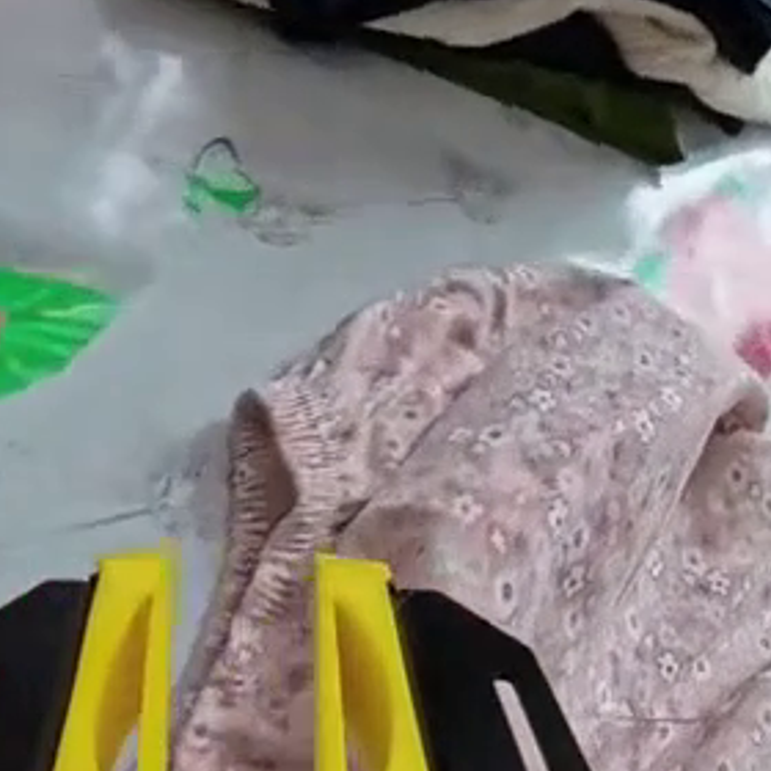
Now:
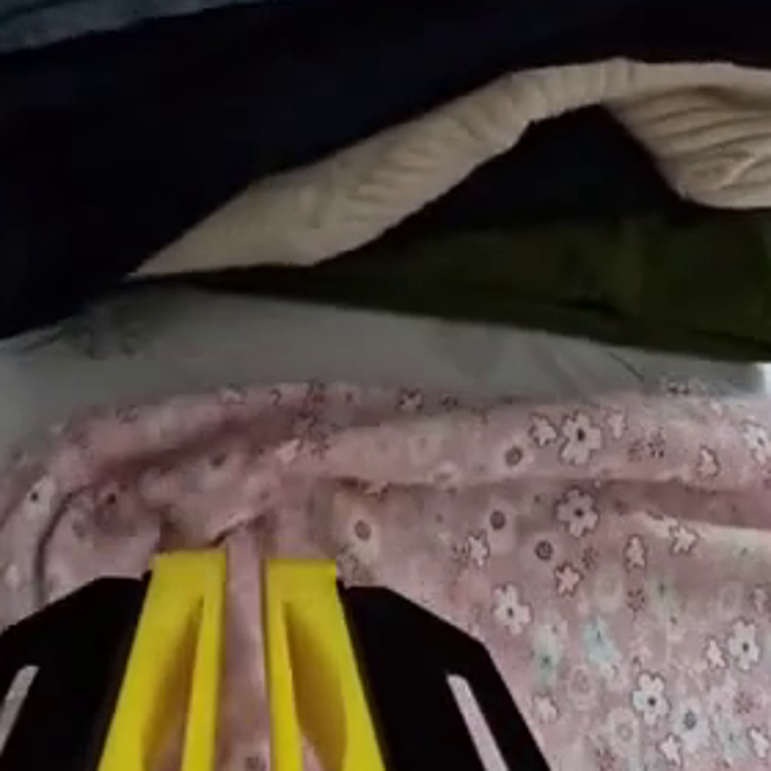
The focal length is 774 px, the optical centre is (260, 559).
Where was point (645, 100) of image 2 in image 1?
[621, 14]
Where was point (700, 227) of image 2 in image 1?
[636, 88]
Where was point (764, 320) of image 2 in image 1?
[664, 145]
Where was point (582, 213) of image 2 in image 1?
[580, 70]
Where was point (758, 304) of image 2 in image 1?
[662, 136]
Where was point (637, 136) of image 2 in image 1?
[611, 32]
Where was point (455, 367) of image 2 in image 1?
[508, 124]
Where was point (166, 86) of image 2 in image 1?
out of view
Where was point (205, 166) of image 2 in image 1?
out of view
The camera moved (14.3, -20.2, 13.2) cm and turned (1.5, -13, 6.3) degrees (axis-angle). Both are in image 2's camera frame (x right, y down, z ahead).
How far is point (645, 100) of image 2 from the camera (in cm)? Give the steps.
Match in image 1: (621, 14)
Lens distortion: too large to triangulate
Depth by eye ≈ 18.5 cm
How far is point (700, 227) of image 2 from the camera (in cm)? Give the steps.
Match in image 1: (636, 88)
Lens distortion: too large to triangulate
Depth by eye ≈ 21.9 cm
